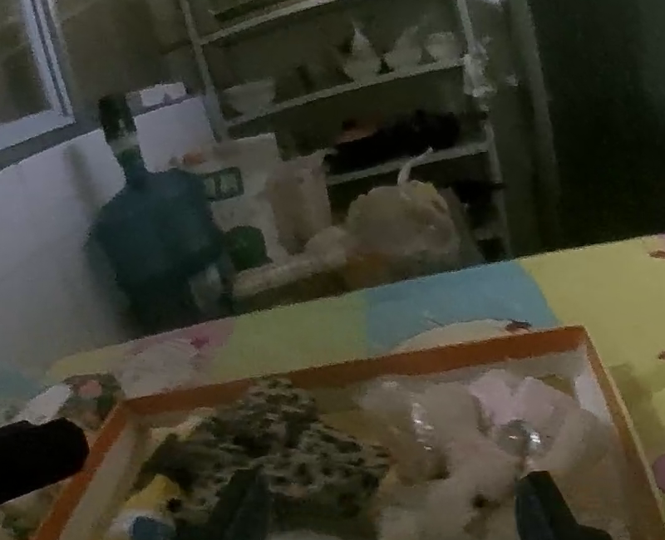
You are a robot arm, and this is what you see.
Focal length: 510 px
How far does the camera sit from pixel 456,73? A rough figure will do.
=> Around 188 centimeters.
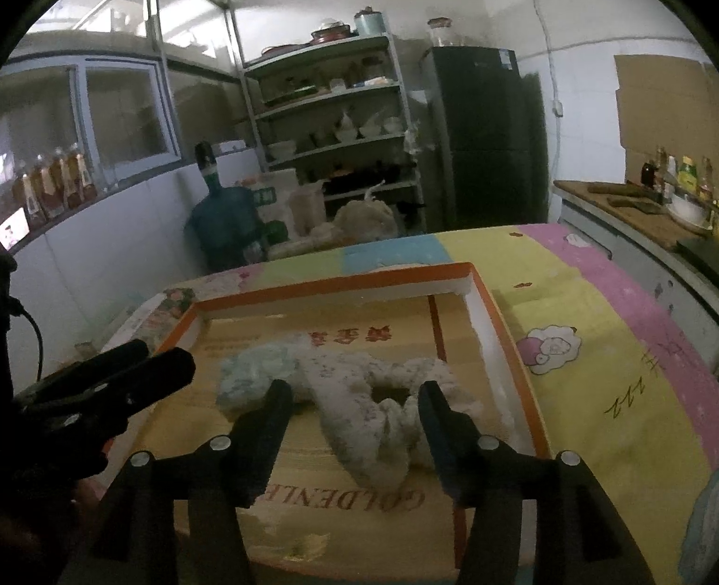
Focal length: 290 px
How far does the camera sit from pixel 413,101? A rough figure will do.
=> Around 171 centimeters.
